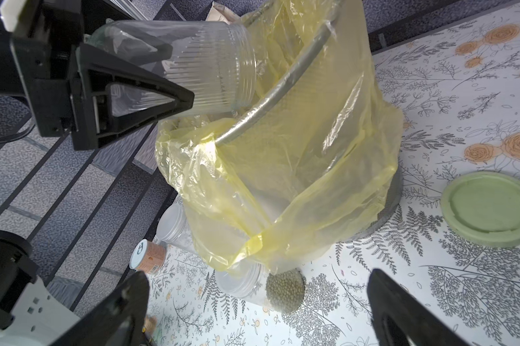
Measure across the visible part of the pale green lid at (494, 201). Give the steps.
Physical span ≈ 8.2 cm
Edges: (482, 245), (502, 173)
Span in pixels = sqrt((502 - 482)^2 + (245 - 173)^2) = 75 px
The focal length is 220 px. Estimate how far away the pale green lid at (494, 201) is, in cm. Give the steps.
Distance = focal length * physical span / span in pixels = 220 * 8.2 / 75 = 24.1 cm
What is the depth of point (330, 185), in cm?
18.6
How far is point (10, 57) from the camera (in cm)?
13.7
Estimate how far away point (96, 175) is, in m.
0.68
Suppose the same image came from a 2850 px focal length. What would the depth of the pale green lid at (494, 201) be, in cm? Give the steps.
Distance = focal length * physical span / span in pixels = 2850 * 8.2 / 75 = 311.6 cm
